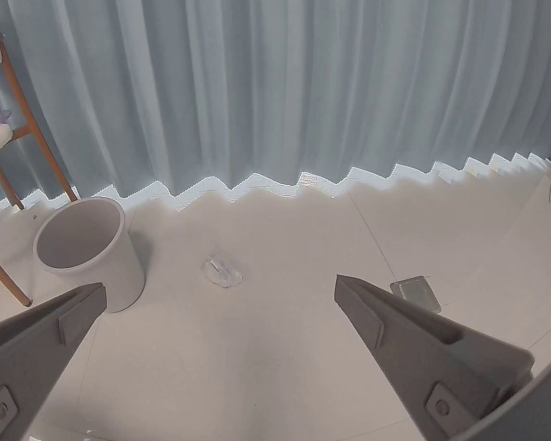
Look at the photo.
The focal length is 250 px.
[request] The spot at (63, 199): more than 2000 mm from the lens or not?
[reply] no
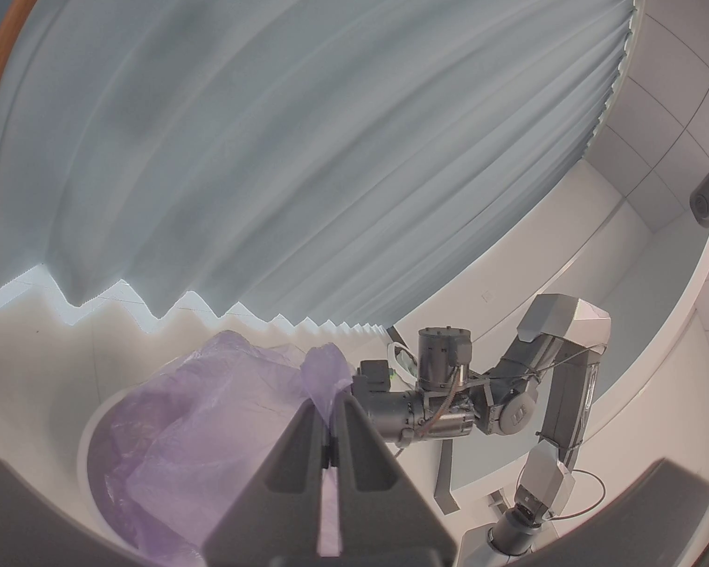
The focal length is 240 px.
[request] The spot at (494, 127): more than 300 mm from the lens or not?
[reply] yes
